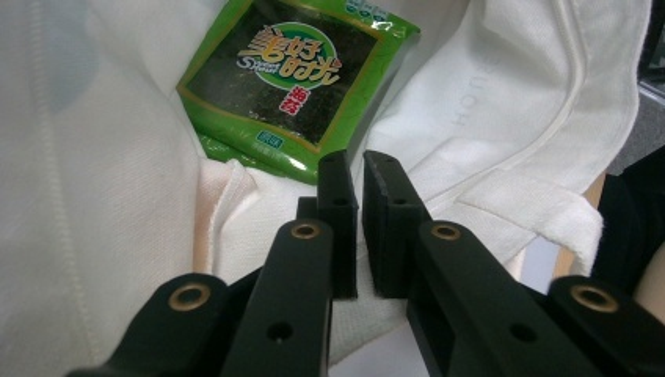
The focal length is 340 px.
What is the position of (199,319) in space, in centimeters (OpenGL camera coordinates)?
(-2.2, -2.1, -5.6)

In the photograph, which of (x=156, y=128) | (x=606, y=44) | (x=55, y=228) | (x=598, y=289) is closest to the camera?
(x=598, y=289)

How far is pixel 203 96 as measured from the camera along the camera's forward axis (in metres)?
0.183

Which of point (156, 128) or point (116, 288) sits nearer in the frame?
point (116, 288)

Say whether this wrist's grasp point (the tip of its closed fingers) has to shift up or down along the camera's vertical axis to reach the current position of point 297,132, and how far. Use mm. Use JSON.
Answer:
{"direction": "up", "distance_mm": 25}

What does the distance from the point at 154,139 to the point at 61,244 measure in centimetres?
4.2

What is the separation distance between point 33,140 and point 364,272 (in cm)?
9.0

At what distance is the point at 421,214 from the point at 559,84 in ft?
0.438

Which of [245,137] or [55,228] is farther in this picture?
[245,137]

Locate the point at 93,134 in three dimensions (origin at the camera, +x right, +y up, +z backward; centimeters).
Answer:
(-6.6, 1.5, -9.3)

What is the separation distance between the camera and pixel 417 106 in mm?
189

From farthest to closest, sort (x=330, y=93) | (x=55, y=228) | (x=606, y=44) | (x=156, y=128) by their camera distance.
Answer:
(x=330, y=93) → (x=606, y=44) → (x=156, y=128) → (x=55, y=228)

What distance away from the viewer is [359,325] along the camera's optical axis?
8.9 centimetres

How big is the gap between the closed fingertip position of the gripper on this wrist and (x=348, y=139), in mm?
81

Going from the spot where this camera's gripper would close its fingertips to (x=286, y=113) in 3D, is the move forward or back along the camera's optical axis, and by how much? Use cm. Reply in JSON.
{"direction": "forward", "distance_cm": 7.9}

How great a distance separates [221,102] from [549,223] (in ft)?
0.525

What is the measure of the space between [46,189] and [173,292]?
49 millimetres

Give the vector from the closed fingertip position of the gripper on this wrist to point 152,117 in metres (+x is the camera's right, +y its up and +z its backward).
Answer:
(-0.065, 0.019, -0.006)

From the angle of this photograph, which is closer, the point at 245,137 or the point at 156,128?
the point at 156,128

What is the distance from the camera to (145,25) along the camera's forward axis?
5.65 inches

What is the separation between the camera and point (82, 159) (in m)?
0.089

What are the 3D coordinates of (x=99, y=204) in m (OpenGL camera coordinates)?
(-0.062, -0.004, -0.091)

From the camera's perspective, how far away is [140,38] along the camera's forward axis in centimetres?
13.8

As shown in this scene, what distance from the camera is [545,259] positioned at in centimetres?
21.5

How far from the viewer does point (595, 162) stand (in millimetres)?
132

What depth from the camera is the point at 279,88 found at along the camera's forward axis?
193 millimetres

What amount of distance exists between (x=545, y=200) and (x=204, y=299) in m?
0.107
